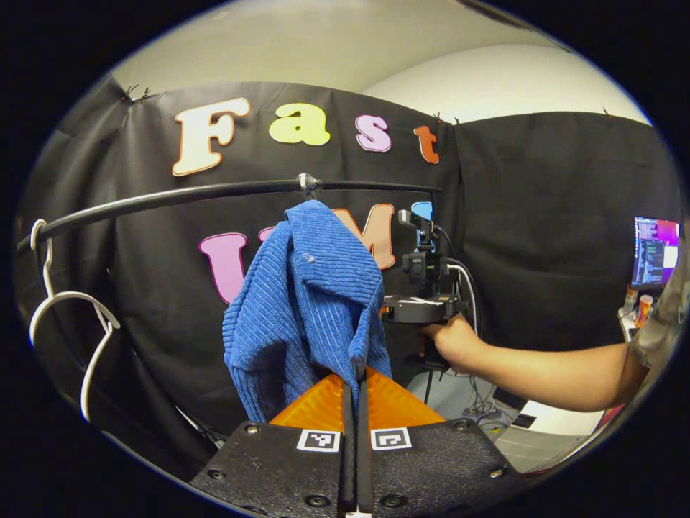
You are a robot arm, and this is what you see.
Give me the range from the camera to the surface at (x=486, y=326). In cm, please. ~101.6 centimetres
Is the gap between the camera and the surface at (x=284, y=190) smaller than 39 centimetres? Yes
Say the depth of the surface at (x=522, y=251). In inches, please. ~35.5 inches
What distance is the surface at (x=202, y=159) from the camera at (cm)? ~53.4 centimetres
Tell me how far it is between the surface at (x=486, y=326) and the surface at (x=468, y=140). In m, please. ~1.274 metres
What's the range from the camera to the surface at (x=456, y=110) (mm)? ~1153 millimetres
